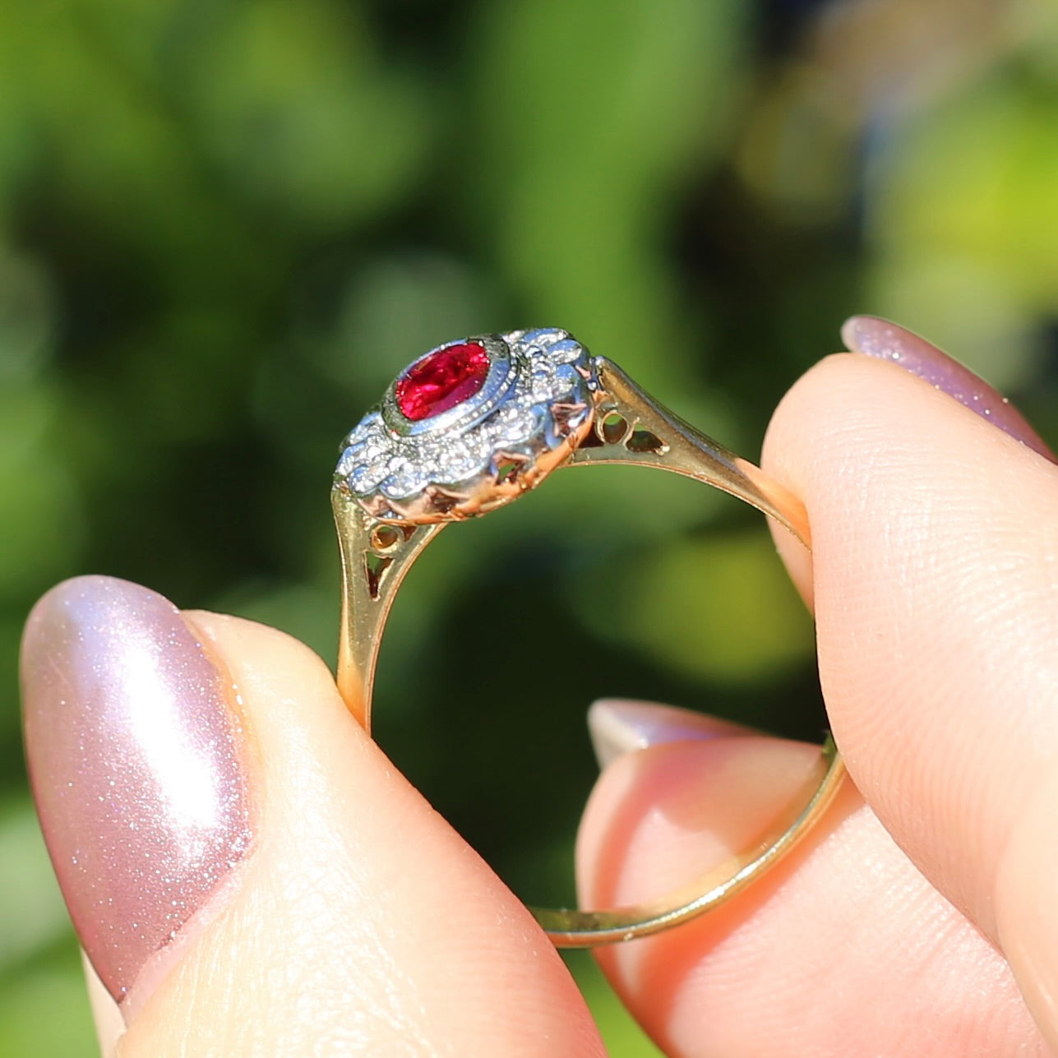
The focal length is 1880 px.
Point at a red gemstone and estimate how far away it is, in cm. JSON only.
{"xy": [442, 380], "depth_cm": 6.7}
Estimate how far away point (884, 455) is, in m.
0.07
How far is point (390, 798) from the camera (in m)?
0.06
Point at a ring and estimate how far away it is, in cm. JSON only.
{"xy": [483, 468], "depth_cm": 6.4}
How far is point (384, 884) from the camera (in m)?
0.06
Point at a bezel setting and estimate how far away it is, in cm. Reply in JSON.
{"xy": [474, 434], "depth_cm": 6.5}
